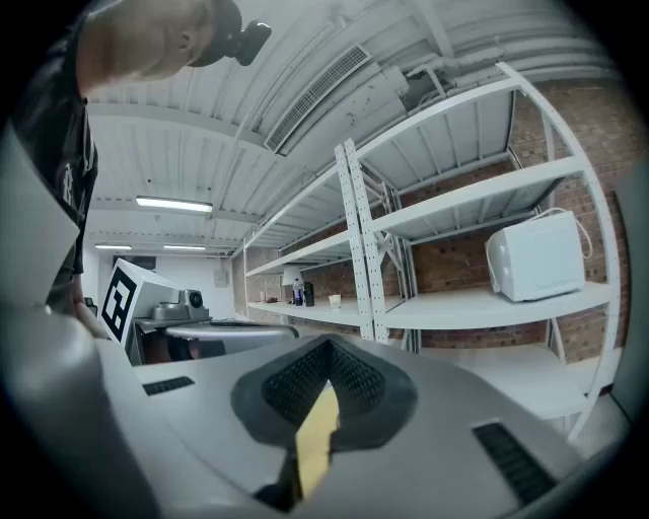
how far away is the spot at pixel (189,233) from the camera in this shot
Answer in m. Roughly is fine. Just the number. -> 3.30
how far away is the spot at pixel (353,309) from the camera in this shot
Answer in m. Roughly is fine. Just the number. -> 0.86
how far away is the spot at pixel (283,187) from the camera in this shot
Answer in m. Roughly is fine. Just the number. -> 2.41
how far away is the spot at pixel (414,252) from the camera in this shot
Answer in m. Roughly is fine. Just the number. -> 1.12
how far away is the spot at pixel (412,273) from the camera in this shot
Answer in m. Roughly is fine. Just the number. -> 1.06
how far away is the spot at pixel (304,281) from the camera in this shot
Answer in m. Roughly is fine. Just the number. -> 2.11
